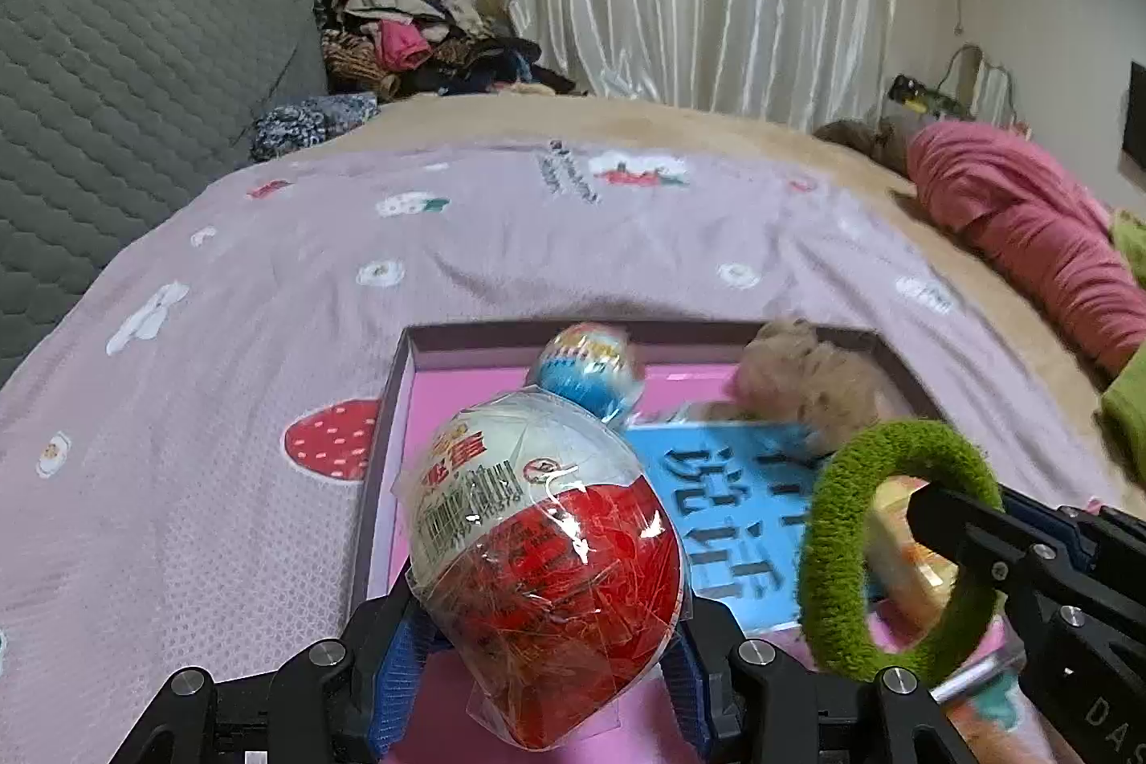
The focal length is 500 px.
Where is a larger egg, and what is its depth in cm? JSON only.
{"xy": [548, 569], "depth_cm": 7.6}
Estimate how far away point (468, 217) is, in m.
0.413
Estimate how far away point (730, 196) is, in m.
0.510
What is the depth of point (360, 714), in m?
0.065
